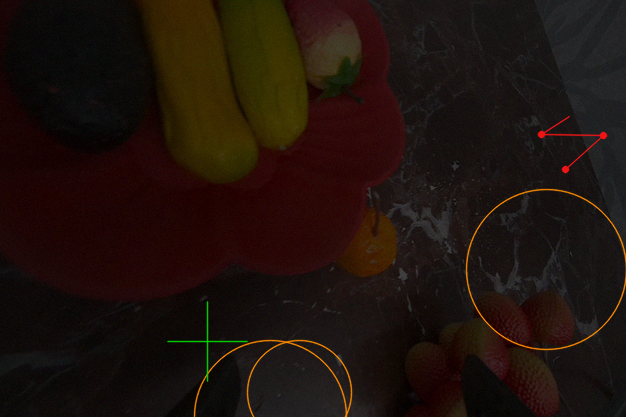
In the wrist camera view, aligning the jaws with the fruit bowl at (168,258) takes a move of 8 centimetres to the left and 1 centimetre up.
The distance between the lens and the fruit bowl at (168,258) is 12 centimetres.
